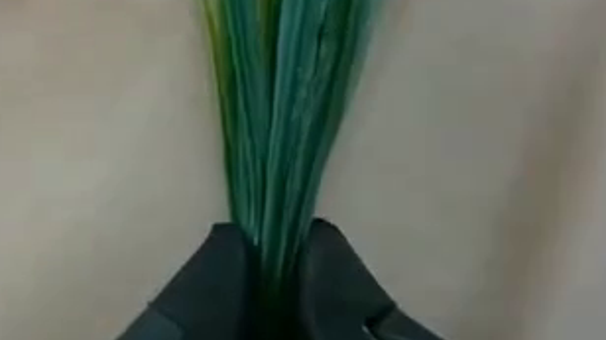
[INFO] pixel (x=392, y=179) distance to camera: 5 in
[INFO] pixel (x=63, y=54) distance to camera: 5 in
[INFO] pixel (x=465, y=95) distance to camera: 5 in
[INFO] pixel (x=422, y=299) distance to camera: 5 in
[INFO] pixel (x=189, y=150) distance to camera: 5 in
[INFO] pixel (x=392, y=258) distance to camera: 5 in
